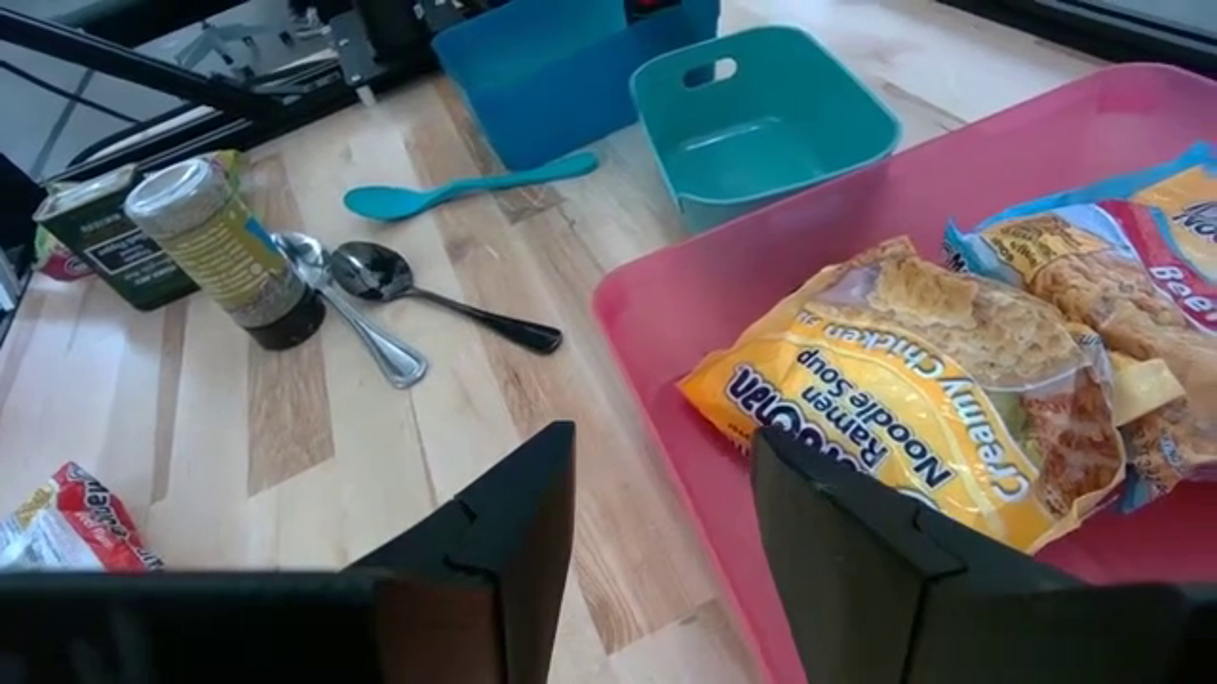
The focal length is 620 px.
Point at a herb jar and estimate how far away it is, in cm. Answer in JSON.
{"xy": [212, 242], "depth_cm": 31.3}
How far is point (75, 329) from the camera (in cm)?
43.6
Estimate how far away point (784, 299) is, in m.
0.264
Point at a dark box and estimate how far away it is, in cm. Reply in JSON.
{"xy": [94, 240], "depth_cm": 38.9}
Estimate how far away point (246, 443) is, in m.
0.325
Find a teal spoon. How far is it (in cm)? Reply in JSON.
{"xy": [466, 187], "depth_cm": 42.6}
